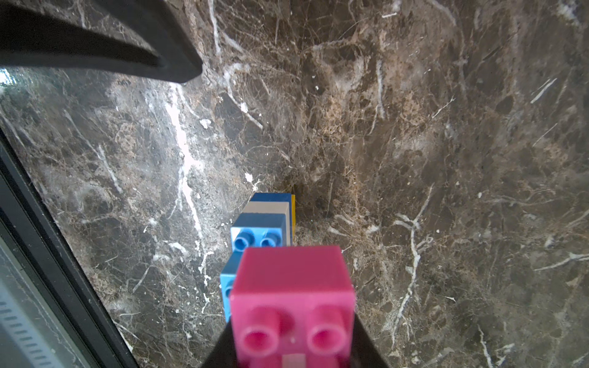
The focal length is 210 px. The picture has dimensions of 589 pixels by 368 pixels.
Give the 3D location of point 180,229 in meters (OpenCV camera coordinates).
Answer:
(-0.126, 0.049, 0.230)

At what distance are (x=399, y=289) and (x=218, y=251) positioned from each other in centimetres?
23.0

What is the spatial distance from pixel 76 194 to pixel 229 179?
0.16 metres

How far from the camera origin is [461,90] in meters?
0.19

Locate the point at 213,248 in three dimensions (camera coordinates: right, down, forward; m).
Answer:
(-0.092, 0.070, 0.238)

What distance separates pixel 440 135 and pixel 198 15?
0.24 metres

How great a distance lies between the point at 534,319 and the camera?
284 mm

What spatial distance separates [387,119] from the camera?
0.20 metres

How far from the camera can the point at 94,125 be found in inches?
7.70

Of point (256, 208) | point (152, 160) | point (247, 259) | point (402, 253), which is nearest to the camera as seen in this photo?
point (247, 259)

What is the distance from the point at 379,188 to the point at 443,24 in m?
0.14

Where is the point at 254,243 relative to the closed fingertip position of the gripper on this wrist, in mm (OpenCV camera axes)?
(-24, -16, 32)

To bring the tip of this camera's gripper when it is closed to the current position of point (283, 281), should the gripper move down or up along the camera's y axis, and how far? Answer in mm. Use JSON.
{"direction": "up", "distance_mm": 23}

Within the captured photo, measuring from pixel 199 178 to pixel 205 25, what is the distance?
12.8 centimetres

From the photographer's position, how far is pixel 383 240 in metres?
0.24

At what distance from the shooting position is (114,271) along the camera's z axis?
0.24m

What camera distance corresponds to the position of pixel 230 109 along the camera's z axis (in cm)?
19.4

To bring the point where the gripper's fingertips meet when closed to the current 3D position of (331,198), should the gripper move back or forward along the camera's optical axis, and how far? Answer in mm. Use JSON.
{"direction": "forward", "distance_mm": 128}

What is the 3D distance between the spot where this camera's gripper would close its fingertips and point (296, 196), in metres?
0.13

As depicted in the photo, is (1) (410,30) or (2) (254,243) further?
(1) (410,30)

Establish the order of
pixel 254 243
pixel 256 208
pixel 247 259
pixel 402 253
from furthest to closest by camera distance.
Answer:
pixel 402 253 > pixel 256 208 > pixel 254 243 > pixel 247 259

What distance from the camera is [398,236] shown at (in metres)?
0.24

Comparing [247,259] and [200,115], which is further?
[200,115]

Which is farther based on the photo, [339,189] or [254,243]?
[339,189]

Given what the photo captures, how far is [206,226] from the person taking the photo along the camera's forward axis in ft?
0.75

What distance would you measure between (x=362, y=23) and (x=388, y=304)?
0.980ft

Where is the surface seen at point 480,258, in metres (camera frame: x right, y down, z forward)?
(0.229, 0.085, 0.251)
